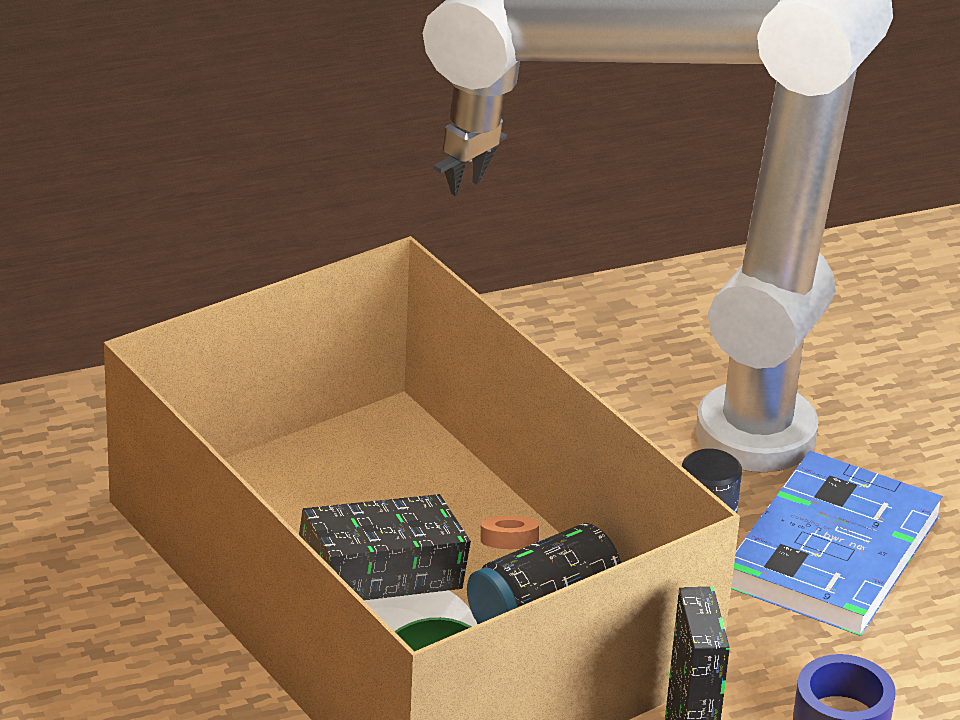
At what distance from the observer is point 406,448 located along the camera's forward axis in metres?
3.449

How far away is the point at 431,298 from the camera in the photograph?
3412 mm

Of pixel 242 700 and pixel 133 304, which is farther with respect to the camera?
pixel 133 304

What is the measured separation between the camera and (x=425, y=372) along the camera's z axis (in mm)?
3480

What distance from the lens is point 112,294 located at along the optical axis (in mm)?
5079

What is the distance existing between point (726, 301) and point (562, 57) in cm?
32.9

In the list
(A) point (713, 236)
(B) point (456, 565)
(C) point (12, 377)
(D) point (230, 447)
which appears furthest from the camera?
(A) point (713, 236)

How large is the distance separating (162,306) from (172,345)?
1.791 meters

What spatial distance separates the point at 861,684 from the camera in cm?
312.1

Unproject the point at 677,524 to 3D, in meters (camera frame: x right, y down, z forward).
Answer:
(0.207, 0.172, 3.122)

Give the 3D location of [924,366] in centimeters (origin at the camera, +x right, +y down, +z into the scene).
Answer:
(54.2, 0.8, 363.1)

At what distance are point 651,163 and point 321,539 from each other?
2.451 metres

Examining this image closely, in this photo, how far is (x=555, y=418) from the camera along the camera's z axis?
3.264m

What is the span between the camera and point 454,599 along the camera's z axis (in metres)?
3.212

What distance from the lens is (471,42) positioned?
3335mm

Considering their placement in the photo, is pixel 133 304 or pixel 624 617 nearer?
pixel 624 617

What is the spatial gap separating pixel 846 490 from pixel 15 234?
224.0cm
